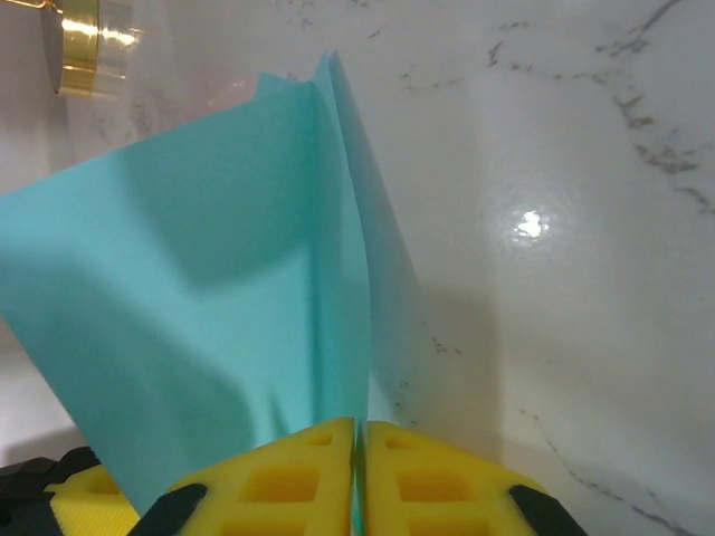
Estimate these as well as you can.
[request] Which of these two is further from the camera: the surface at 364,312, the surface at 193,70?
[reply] The surface at 193,70
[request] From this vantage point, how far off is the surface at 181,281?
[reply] Roughly 4.1 inches
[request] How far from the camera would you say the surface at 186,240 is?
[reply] Roughly 4.0 inches
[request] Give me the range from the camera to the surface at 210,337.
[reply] Roughly 4.2 inches
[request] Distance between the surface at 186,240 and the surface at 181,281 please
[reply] Roughly 0.4 inches
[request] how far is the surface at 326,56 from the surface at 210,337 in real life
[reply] Roughly 2.9 inches
